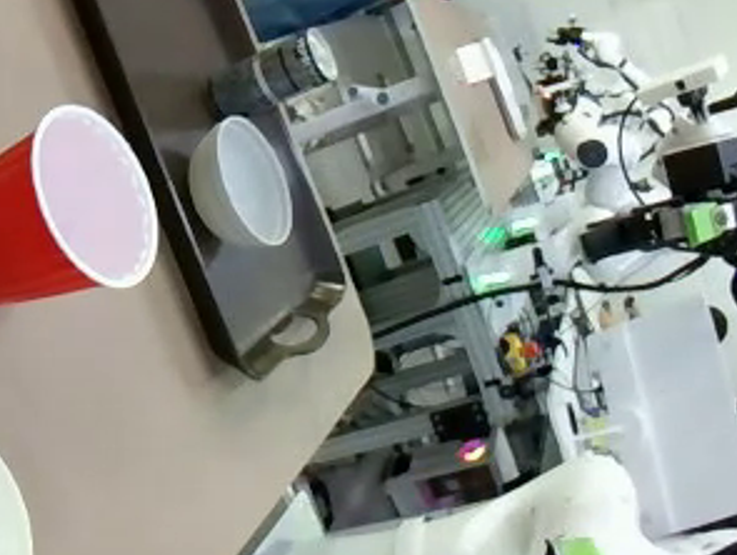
Of the spot at pixel column 223, row 171 and the spot at pixel column 81, row 493, nearest the camera position is the spot at pixel column 81, row 493.
From the lens, the spot at pixel column 41, row 521 is about 48.7 cm away.
Measured from the camera, the closer of the spot at pixel column 146, row 71 and the spot at pixel column 38, row 348 is the spot at pixel column 38, row 348.
The distance from the spot at pixel column 58, row 423 to the spot at pixel column 81, row 493 is 4.6 cm.
The camera is separated from the spot at pixel column 1, row 51 by 57.9 cm.
Measured from the camera, the spot at pixel column 58, row 423 is 52.8 cm away.
The spot at pixel column 146, row 71 and the spot at pixel column 223, row 171 sit about 10.7 cm from each other.
